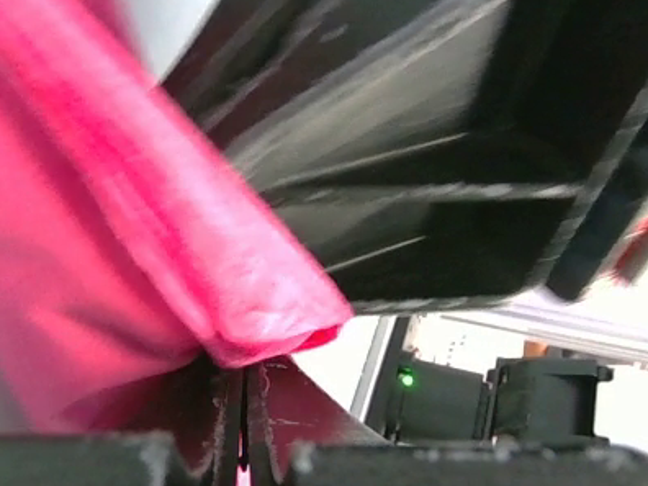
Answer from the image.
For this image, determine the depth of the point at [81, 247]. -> 9.1 cm
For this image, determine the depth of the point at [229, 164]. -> 8.5 cm
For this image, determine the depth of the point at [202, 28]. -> 9.1 cm
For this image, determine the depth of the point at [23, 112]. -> 8.2 cm
